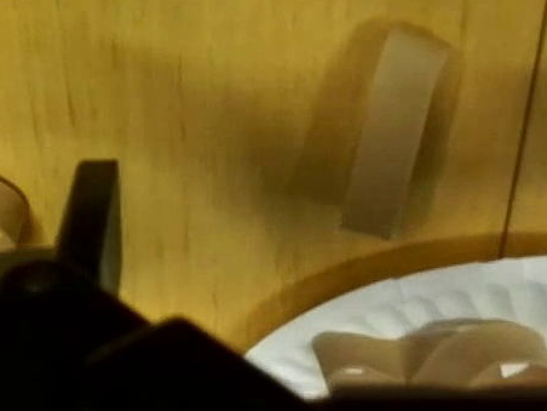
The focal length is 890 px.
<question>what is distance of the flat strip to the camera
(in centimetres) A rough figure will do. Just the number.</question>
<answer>20</answer>
